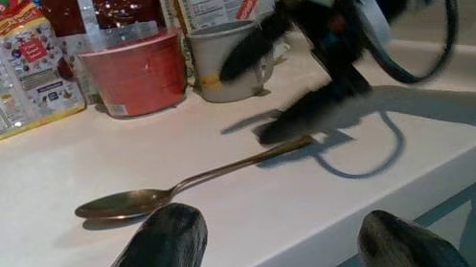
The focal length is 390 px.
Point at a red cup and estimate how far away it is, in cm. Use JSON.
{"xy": [140, 77], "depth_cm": 44.9}
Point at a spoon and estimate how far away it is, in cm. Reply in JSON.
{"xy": [133, 204], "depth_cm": 27.8}
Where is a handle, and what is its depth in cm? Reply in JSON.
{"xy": [304, 142], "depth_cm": 32.8}
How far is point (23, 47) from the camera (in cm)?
47.5
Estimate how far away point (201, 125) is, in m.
0.415
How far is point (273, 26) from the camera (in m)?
0.312
